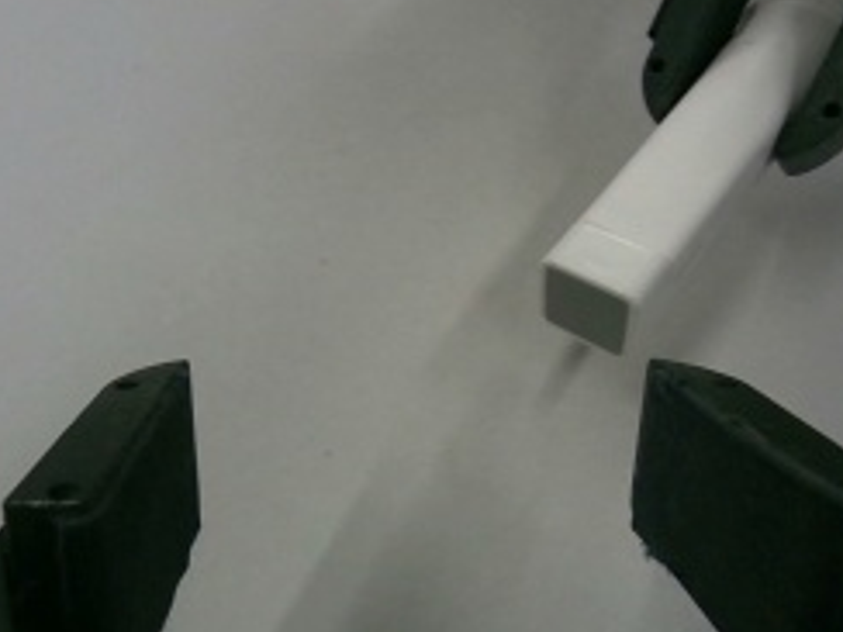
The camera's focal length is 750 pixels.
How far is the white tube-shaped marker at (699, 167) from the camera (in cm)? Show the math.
Physical size ≈ 1.9 cm
Opposite edges: (654, 132), (730, 192)
Size in pixels = √((730 − 654)² + (192 − 132)²) = 97 px
Depth = focal length × physical size / size in pixels = 750 × 1.9 / 97 = 14.7 cm
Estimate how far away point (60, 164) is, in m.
0.214
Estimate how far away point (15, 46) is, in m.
0.252
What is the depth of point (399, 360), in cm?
16.8
